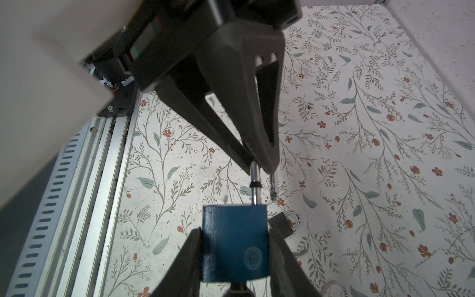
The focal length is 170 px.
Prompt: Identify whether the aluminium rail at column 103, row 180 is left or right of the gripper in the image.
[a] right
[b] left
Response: b

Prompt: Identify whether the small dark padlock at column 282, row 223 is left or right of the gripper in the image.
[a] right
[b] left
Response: a

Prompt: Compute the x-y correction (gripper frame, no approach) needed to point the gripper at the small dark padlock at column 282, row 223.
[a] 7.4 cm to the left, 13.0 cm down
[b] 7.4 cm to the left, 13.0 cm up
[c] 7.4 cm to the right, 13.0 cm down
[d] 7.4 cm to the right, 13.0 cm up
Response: c

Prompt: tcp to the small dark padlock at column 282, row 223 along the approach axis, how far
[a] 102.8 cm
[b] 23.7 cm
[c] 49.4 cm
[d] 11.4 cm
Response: d

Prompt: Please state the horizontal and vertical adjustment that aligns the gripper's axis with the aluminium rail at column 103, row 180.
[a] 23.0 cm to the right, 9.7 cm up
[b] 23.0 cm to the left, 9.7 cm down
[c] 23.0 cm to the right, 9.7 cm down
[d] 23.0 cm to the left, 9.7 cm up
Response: b

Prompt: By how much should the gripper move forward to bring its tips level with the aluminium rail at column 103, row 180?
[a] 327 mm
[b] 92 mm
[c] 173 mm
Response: c

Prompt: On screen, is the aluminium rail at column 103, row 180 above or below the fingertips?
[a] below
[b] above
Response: b

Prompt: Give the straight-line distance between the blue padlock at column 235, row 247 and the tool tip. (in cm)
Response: 0.9 cm

